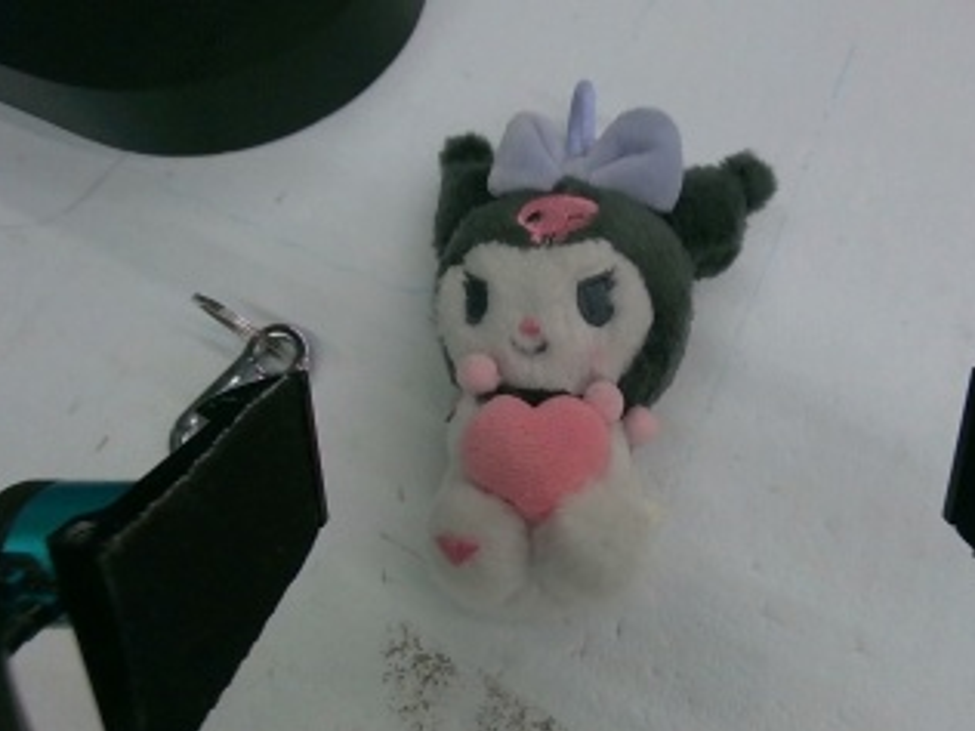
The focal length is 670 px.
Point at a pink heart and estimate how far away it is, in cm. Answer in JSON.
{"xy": [535, 448], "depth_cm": 13.2}
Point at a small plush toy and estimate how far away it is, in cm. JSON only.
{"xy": [581, 229], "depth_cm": 15.2}
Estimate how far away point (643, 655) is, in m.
0.17
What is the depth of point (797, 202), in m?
0.21
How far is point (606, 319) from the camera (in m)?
0.15
